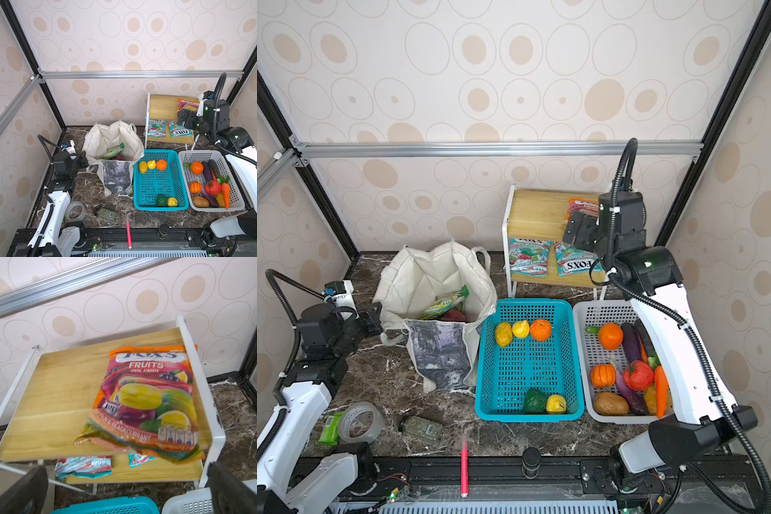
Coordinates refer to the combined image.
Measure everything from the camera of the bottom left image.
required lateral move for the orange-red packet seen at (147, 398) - right
